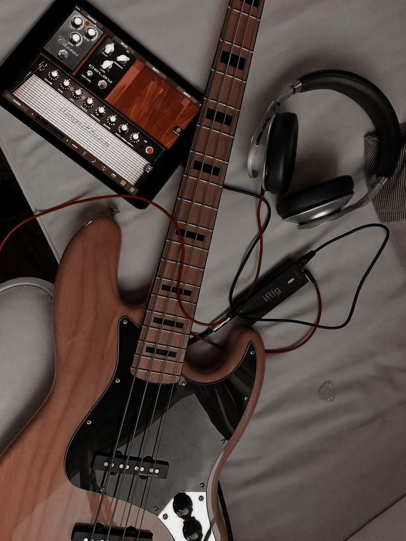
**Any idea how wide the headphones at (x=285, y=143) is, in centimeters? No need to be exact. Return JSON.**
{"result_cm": 17}

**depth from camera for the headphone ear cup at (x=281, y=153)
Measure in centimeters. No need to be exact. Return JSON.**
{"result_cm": 74}

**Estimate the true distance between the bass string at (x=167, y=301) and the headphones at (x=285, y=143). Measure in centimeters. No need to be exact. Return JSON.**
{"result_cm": 24}

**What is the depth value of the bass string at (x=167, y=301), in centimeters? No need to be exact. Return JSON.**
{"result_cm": 77}

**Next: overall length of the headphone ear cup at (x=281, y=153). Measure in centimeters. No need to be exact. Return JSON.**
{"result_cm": 10}

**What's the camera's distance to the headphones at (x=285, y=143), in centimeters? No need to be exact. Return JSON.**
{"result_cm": 74}

